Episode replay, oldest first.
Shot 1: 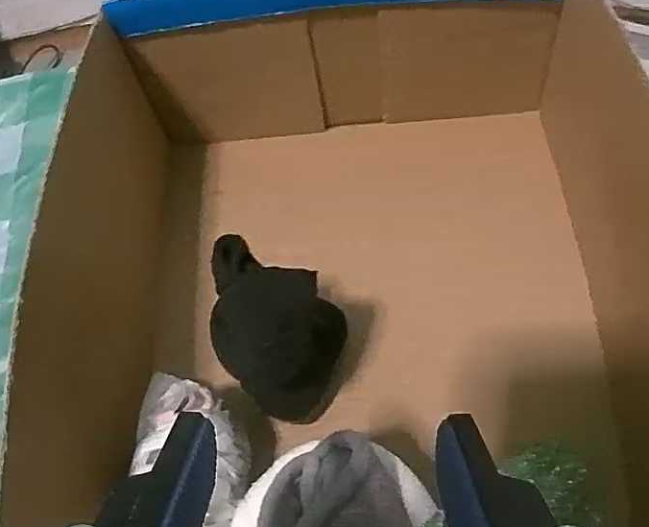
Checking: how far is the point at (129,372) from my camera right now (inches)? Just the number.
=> 9.7
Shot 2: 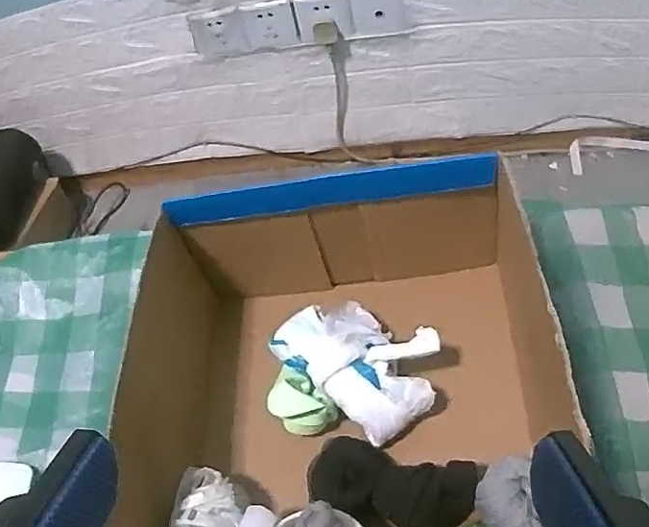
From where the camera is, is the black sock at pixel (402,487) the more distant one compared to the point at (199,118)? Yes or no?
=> no
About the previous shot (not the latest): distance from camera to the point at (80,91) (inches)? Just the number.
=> 8.8
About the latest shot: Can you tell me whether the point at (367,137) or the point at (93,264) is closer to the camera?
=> point at (93,264)
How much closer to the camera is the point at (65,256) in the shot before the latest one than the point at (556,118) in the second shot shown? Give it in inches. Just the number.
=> 29.4
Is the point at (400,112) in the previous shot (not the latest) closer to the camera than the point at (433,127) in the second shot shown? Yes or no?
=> yes
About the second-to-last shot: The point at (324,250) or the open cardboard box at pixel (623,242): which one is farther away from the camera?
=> point at (324,250)
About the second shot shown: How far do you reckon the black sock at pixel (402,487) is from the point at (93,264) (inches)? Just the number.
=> 13.0
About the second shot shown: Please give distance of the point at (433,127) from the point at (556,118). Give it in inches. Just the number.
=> 8.7
